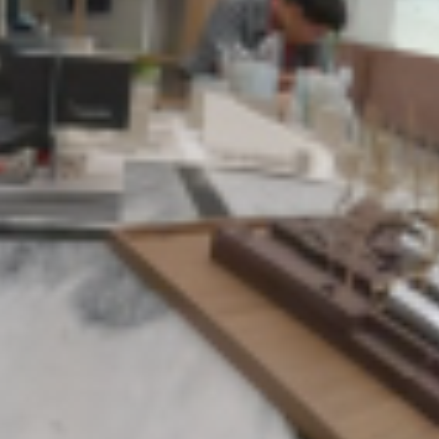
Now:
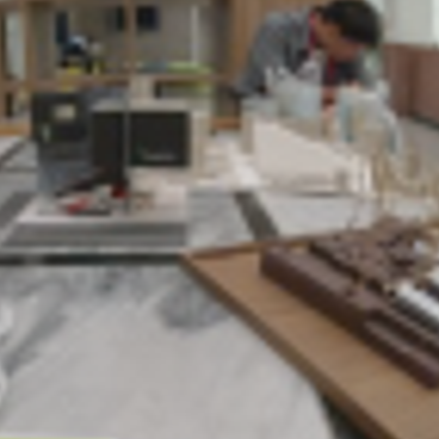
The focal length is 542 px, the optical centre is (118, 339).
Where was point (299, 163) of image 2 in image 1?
[254, 142]
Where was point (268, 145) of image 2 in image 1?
[220, 119]
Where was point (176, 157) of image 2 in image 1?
[113, 116]
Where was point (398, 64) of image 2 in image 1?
[353, 62]
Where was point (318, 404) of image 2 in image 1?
out of view
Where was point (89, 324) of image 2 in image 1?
out of view
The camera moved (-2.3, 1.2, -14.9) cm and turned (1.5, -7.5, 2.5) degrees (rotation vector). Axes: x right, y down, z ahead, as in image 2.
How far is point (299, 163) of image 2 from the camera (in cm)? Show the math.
In image 1: (254, 142)
Lens distortion: too large to triangulate
Depth ≈ 113.0 cm
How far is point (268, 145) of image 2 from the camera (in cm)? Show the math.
In image 1: (220, 119)
Lens distortion: too large to triangulate
Depth ≈ 118.8 cm
